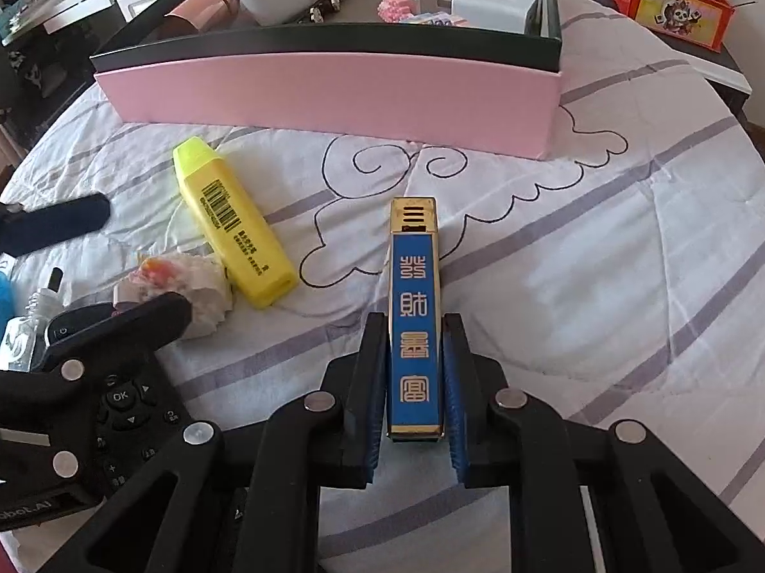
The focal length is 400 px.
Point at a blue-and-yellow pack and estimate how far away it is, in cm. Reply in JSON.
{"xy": [412, 388], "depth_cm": 9.7}
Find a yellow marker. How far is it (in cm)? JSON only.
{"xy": [231, 220], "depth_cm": 14.7}
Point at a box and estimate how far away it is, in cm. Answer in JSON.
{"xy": [676, 12], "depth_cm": 77.5}
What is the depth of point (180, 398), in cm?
11.5
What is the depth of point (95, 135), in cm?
21.7
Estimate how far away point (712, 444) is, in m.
0.09
